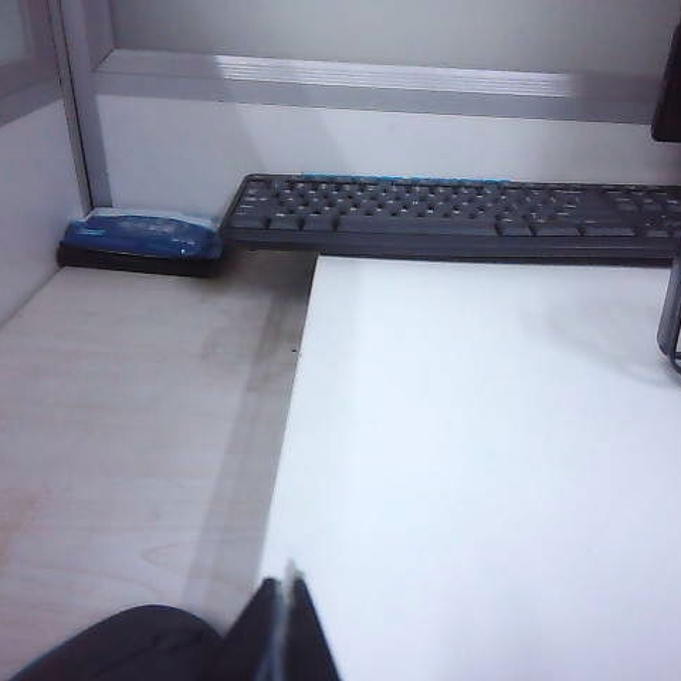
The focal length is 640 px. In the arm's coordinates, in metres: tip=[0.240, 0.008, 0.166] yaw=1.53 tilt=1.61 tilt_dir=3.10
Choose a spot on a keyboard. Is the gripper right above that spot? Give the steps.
Keyboard: at (494, 216)
Where the gripper would land: below the picture
Error right in the picture ≈ 0.114 m
Error up in the picture ≈ 0.391 m
Picture right, in the arm's axes = (cos(yaw), sin(yaw)) = (cos(1.53), sin(1.53)) = (0.041, 0.999)
Picture up, in the arm's axes = (-sin(yaw), cos(yaw)) = (-0.999, 0.041)
Move = error right · picture right + error up · picture up = 0.114 · (0.041, 0.999) + 0.391 · (-0.999, 0.041) = (-0.386, 0.130) m
Target = tip + move = (0.240, 0.008) + (-0.386, 0.130) = (-0.146, 0.138) m
Length of the move = √((-0.386)² + 0.130²) = 0.407 m
Lined up (within 0.02 m)? 0.407 ≥ 0.02, so no
